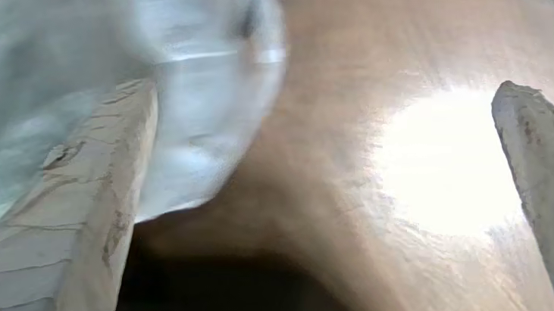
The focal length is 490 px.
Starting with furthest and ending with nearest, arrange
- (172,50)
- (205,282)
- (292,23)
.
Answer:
(205,282), (292,23), (172,50)

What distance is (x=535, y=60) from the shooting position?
0.515 m

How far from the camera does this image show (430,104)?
0.553m

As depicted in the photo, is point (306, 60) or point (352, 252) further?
point (352, 252)

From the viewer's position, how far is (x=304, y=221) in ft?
2.169

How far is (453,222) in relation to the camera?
2.096 ft

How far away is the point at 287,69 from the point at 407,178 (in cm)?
20.9

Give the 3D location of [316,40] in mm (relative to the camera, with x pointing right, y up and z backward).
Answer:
(43, 125, -522)

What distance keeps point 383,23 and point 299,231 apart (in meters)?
0.303

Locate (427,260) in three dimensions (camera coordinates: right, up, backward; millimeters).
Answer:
(207, -145, -680)

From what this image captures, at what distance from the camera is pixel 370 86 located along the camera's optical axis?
0.547m

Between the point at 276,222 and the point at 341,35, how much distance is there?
273 millimetres

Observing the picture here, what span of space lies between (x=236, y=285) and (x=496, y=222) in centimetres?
34.8

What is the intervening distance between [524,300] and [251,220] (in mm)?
408

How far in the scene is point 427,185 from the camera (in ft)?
2.010

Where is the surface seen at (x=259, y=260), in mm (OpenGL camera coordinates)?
(-25, -148, -702)

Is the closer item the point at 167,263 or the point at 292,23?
the point at 292,23

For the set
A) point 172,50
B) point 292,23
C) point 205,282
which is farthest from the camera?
point 205,282

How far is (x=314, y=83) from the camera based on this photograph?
0.549m

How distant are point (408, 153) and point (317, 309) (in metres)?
0.233

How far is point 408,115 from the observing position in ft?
1.851

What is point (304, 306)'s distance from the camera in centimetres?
62.4

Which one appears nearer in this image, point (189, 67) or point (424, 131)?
point (189, 67)
